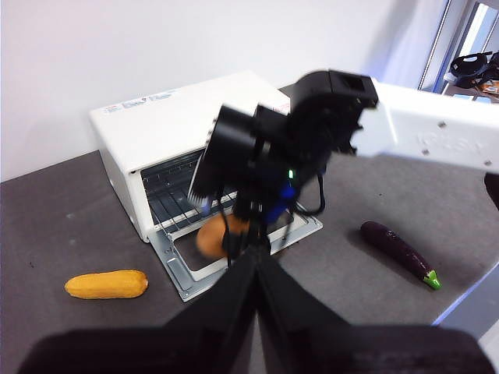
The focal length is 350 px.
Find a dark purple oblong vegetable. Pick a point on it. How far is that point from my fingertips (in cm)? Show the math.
Where the fingertips would meet: pixel (258, 272), depth ≈ 12.3 cm
Dark purple oblong vegetable: pixel (376, 234), depth ≈ 67.4 cm
Forward = object depth - fingertip depth = 67.4 - 12.3 = 55.1 cm
Right of the fingertips ≈ 23.0 cm
Down from the fingertips ≈ 5.9 cm
Distance = √(forward² + right² + down²) = √(55.1² + 23.0² + 5.9²) = 60.0 cm
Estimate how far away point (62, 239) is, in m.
0.691
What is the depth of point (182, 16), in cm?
83.1
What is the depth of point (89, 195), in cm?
78.3
